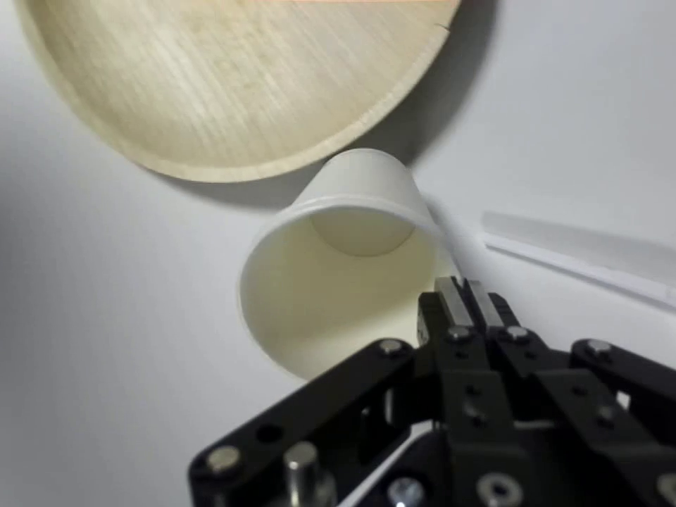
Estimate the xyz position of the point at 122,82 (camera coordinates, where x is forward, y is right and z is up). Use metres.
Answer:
(0.278, -0.121, 0.096)

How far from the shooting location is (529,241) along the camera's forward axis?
0.255 m

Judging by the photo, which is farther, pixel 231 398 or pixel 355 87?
pixel 231 398

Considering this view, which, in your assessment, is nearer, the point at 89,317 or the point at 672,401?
the point at 672,401

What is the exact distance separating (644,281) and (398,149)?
0.485 feet

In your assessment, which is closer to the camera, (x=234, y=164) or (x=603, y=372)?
(x=603, y=372)

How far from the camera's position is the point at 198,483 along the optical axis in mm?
80

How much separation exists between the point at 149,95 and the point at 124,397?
0.582ft

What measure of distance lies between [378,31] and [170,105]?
122 mm

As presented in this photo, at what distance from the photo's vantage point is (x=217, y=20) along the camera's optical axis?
0.272 meters

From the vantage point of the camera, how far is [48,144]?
0.965 ft

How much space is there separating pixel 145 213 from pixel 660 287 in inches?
11.29

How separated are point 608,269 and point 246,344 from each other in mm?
204

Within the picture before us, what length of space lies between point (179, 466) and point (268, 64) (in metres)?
0.239

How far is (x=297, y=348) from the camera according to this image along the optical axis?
0.615 ft

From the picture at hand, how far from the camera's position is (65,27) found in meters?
0.278

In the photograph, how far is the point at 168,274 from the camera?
28.7cm

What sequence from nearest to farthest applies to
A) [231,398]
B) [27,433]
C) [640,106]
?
1. [640,106]
2. [231,398]
3. [27,433]

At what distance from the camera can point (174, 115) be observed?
27.5 centimetres

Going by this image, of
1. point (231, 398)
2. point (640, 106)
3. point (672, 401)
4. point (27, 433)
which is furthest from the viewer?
point (27, 433)

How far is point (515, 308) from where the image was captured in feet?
0.846

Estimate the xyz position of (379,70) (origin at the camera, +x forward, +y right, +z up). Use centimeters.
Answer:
(25.0, 2.2, 9.6)

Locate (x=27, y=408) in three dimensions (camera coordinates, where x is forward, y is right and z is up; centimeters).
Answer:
(30.6, -18.9, -9.5)
